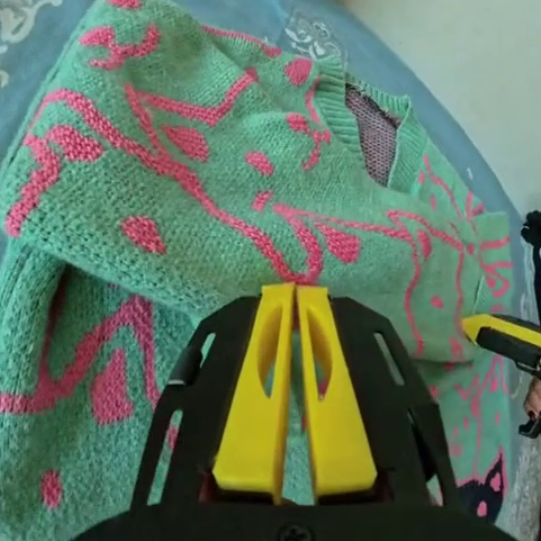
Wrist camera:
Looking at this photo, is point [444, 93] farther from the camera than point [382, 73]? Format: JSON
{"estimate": true}
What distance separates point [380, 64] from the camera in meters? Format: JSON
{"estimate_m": 0.592}
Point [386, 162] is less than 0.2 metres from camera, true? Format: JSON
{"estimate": false}
